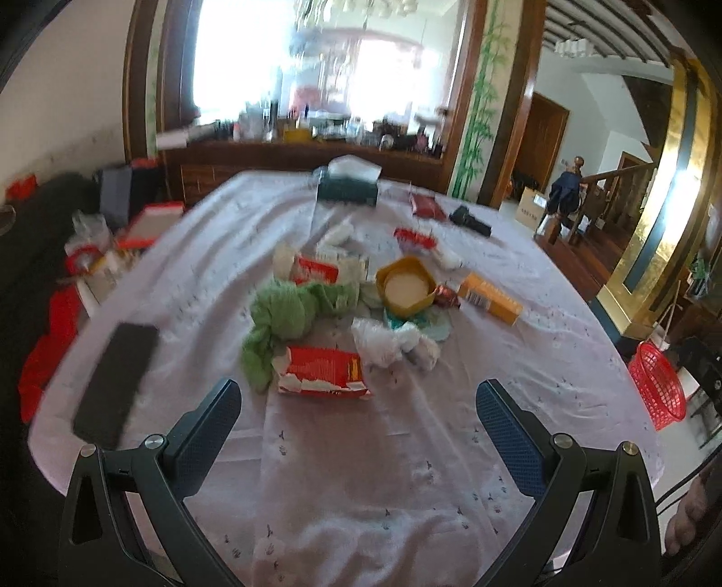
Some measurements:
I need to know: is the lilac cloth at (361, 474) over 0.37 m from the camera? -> No
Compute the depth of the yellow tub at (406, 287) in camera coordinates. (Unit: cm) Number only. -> 34.2
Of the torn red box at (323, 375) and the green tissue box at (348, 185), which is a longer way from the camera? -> green tissue box
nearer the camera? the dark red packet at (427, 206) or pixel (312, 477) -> pixel (312, 477)
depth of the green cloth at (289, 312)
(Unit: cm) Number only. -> 27.3
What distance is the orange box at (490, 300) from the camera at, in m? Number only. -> 0.381
